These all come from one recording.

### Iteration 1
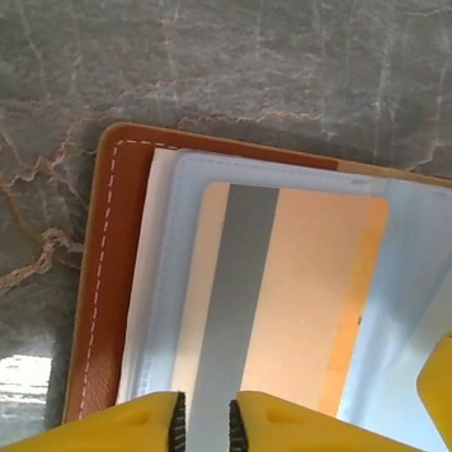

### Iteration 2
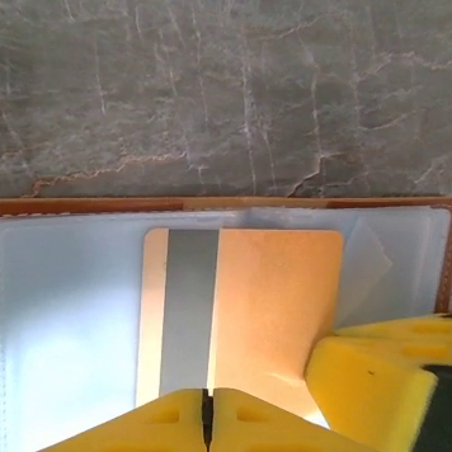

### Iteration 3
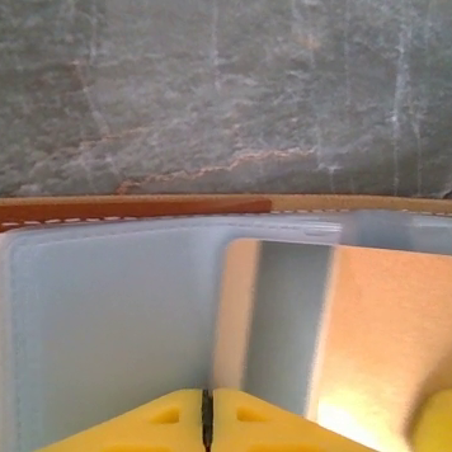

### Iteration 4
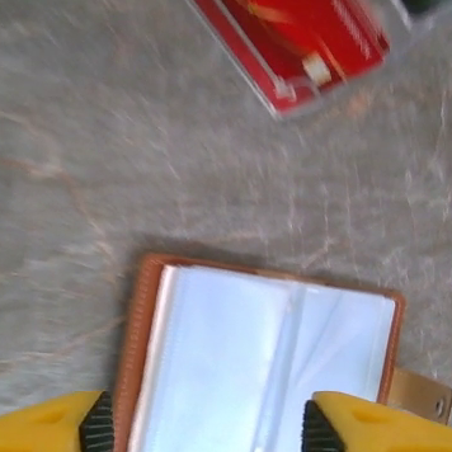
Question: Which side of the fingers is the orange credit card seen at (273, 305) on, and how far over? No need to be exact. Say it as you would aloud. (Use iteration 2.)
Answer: right two centimetres

